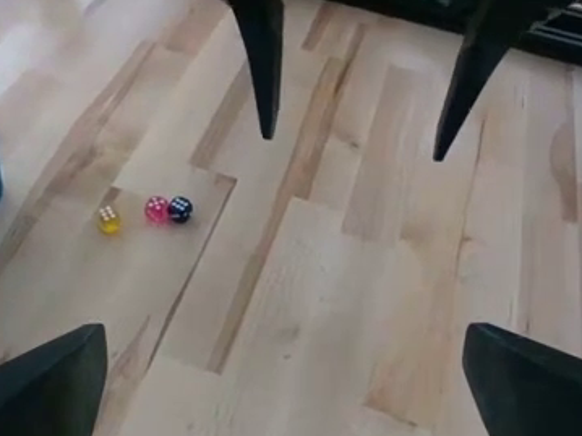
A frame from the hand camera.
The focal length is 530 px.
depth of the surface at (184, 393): 31 centimeters
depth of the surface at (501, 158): 47 centimeters
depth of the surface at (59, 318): 32 centimeters
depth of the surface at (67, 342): 9 centimeters
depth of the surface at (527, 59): 57 centimeters
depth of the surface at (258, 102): 26 centimeters
